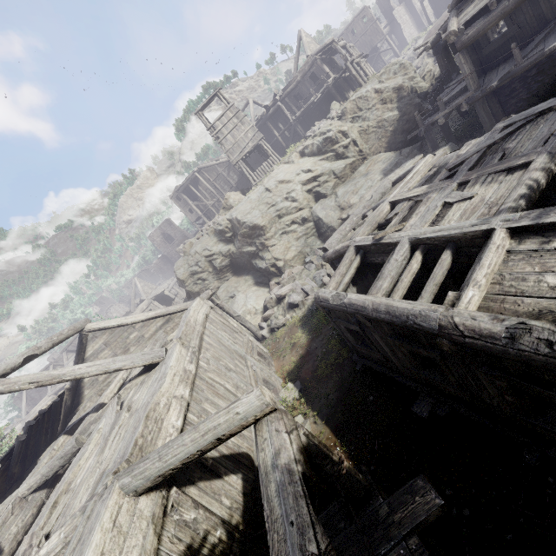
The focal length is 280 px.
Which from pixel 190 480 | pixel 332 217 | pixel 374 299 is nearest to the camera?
pixel 190 480

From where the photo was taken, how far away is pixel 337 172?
19688 mm

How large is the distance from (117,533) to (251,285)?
17.8 meters

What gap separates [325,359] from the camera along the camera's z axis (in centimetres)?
1140

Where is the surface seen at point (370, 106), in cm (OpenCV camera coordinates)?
(693, -1285, 2083)

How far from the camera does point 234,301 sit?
20562mm

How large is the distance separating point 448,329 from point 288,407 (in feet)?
25.2

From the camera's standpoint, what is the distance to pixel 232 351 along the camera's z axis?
36.7 feet

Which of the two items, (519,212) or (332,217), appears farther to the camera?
(332,217)

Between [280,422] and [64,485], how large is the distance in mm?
5282

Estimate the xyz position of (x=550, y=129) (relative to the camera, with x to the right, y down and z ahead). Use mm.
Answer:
(6135, -3356, 6262)

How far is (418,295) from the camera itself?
1007 centimetres

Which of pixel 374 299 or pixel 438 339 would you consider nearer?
pixel 438 339

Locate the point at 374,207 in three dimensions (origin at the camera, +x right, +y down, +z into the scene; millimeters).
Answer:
(3716, -2716, 10664)

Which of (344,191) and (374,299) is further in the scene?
(344,191)

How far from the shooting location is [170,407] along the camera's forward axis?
19.8 ft

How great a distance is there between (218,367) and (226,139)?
76.5ft

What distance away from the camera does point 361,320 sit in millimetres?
6863

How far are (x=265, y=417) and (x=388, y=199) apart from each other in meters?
8.42

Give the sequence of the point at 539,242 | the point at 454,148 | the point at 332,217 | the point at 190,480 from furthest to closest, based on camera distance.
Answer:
the point at 332,217
the point at 454,148
the point at 190,480
the point at 539,242

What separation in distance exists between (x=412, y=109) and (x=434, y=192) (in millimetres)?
16892

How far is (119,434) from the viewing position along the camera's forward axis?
5906 millimetres

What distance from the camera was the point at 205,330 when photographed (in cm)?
1070
